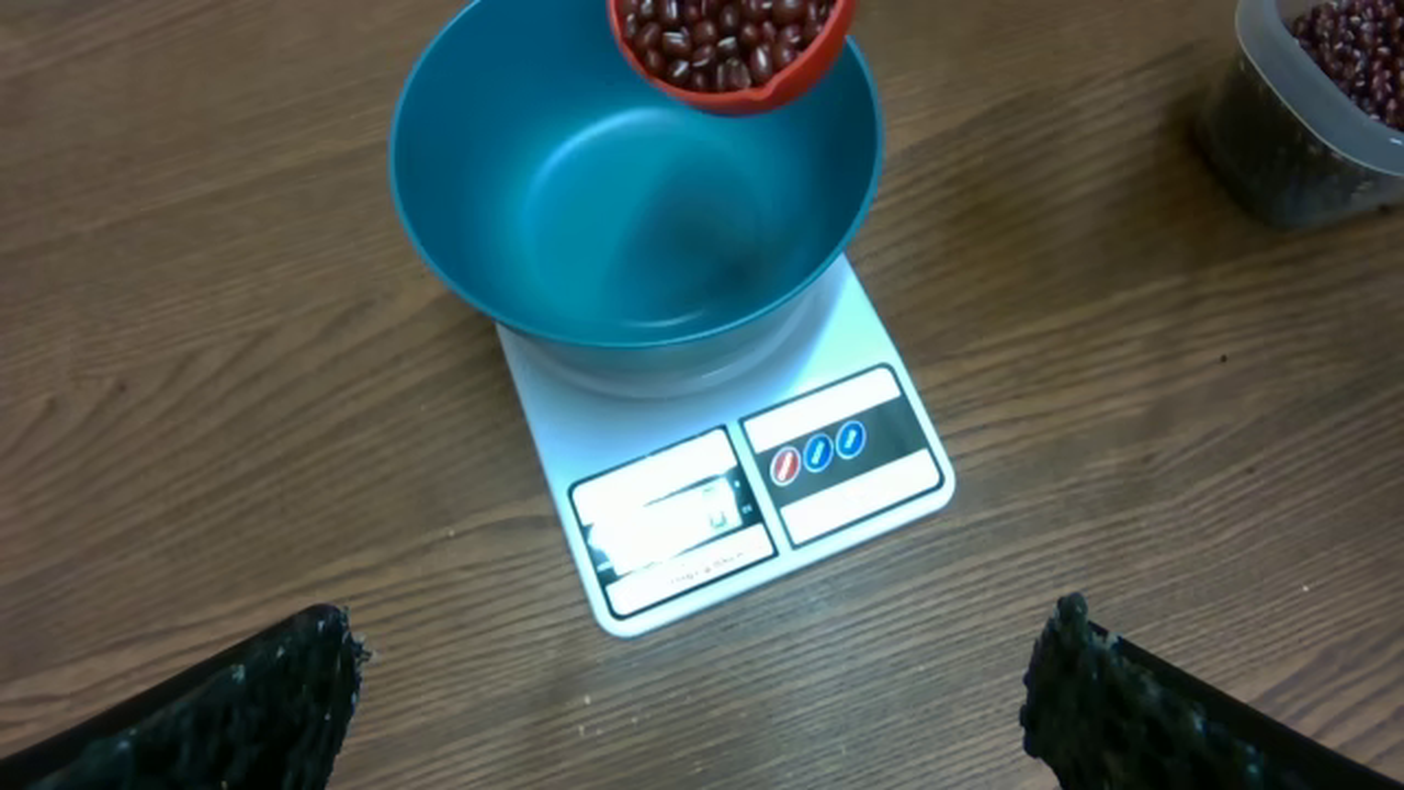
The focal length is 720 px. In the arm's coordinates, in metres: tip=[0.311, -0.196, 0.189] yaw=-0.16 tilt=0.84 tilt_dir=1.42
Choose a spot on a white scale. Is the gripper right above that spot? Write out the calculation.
White scale: at (725, 481)
Where the gripper would land: (705, 674)
Offset right in the picture ≈ 0.007 m
Offset up in the picture ≈ 0.071 m
Picture right, in the arm's axes = (cos(yaw), sin(yaw)) = (cos(-0.16), sin(-0.16)) = (0.987, -0.159)
Picture up, in the arm's axes = (-sin(yaw), cos(yaw)) = (0.159, 0.987)
Move = offset right × picture right + offset up × picture up = 0.007 × (0.987, -0.159) + 0.071 × (0.159, 0.987) = (0.018, 0.069) m
New position = tip + move = (0.311, -0.196) + (0.018, 0.069) = (0.329, -0.127) m
Length of the move = √(0.018² + 0.069²) = 0.071 m
Lined up (within 0.02 m)? 0.071 ≥ 0.02, so no
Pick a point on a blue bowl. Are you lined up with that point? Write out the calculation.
Blue bowl: at (626, 218)
Where the gripper would land: (705, 674)
Offset right in the picture ≈ -0.035 m
Offset up in the picture ≈ 0.178 m
Picture right, in the arm's axes = (cos(yaw), sin(yaw)) = (cos(-0.16), sin(-0.16)) = (0.987, -0.159)
Picture up, in the arm's axes = (-sin(yaw), cos(yaw)) = (0.159, 0.987)
Move = offset right × picture right + offset up × picture up = -0.035 × (0.987, -0.159) + 0.178 × (0.159, 0.987) = (-0.006, 0.181) m
New position = tip + move = (0.311, -0.196) + (-0.006, 0.181) = (0.305, -0.015) m
Length of the move = √((-0.006)² + 0.181²) = 0.181 m
Lined up (within 0.02 m)? 0.181 ≥ 0.02, so no
